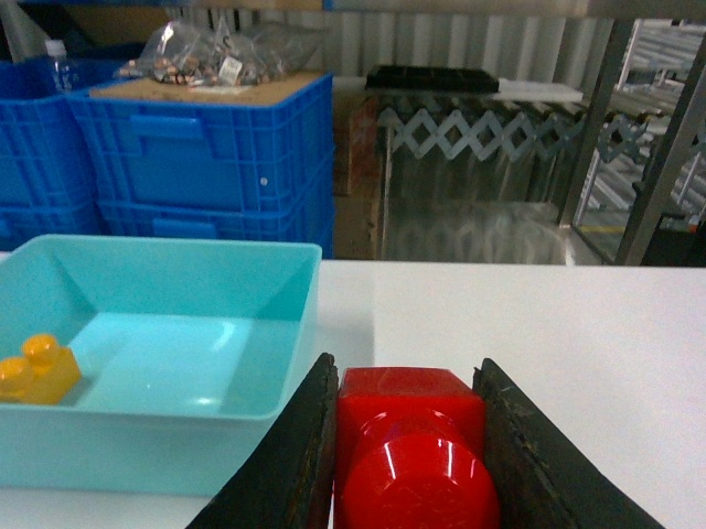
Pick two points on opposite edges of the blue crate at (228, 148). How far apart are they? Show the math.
True size ≈ 44.6 cm
Opposite edges: (92, 158), (332, 141)
Size in the image = √((332 - 92)² + (158 - 141)²) = 241 px
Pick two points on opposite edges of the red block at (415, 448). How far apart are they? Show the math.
True size ≈ 3.0 cm
Opposite edges: (337, 448), (482, 448)
Size in the image = 482 - 337 = 145 px
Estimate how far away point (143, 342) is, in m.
0.492
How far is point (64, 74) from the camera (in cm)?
88.8
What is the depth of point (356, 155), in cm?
110.8
